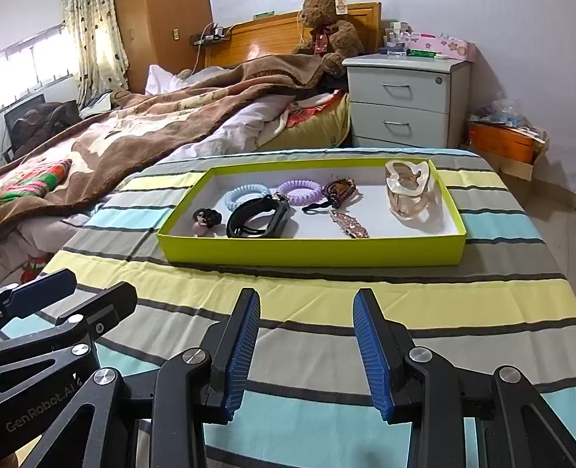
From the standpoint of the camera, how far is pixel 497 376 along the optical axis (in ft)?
0.20

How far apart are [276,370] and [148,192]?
0.36 meters

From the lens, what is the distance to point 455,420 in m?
0.05

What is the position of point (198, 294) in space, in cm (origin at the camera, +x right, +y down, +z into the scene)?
(-7.8, 5.2, 25.3)

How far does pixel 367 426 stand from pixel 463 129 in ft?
4.18

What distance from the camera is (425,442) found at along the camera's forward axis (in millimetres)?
48

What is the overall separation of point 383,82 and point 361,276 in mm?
927

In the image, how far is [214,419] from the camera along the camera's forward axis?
0.225 feet

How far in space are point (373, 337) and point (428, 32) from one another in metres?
1.51

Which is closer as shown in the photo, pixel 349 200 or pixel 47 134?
pixel 349 200

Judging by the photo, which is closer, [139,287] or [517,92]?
[139,287]

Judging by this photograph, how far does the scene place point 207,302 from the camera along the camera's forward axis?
9.58 inches

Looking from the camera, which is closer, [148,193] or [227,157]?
[148,193]

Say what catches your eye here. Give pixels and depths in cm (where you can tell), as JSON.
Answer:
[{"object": "pink bead", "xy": [203, 218], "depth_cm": 31.9}, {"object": "blue coil hair tie", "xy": [247, 192]}, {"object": "purple coil tie", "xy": [300, 187]}, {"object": "black band", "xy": [259, 219]}, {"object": "lime-green tray", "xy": [307, 253], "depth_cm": 24.9}, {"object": "sparkly clip", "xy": [350, 226], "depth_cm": 29.0}]

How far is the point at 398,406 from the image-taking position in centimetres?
6.5

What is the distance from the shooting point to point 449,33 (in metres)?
1.01

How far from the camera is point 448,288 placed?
0.22m

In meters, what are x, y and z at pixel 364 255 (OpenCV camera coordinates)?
(0.061, 0.018, 0.240)
